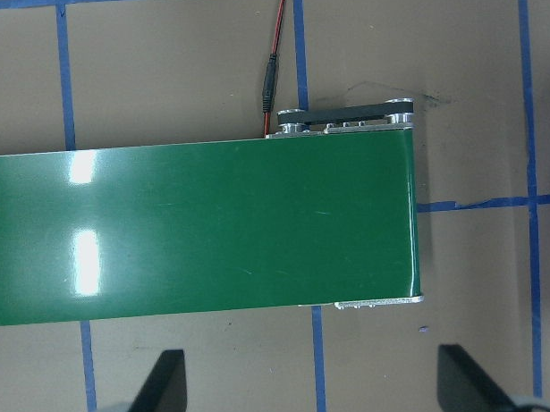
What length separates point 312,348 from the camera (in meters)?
0.444

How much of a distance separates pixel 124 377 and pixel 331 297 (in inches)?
9.58

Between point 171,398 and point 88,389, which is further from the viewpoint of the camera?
point 88,389

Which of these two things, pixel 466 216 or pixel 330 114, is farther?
pixel 466 216

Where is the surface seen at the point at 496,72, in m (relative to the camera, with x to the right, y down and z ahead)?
(0.234, -0.141, 0.429)

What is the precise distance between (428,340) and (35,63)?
50.4 cm

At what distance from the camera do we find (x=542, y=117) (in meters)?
0.432

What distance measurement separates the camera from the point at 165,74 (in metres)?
0.425

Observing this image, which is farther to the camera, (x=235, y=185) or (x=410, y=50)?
(x=410, y=50)

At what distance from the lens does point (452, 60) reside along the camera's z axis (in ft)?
1.404

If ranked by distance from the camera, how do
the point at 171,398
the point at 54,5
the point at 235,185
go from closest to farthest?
the point at 171,398 < the point at 235,185 < the point at 54,5

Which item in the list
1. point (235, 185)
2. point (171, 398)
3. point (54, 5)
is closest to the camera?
point (171, 398)

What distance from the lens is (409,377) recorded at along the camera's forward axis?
44.7cm

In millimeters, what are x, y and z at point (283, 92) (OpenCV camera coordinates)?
(9, -118, 428)

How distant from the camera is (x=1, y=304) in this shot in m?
0.371

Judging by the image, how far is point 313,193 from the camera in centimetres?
37.0

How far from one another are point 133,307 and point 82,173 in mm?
127

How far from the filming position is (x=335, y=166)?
0.368 meters

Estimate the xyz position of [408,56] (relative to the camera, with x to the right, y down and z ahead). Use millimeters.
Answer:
(139, -156, 427)

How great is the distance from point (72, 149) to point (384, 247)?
32.6cm

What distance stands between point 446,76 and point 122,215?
353 mm

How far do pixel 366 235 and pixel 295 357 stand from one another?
166mm

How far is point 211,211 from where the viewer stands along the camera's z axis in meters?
0.370
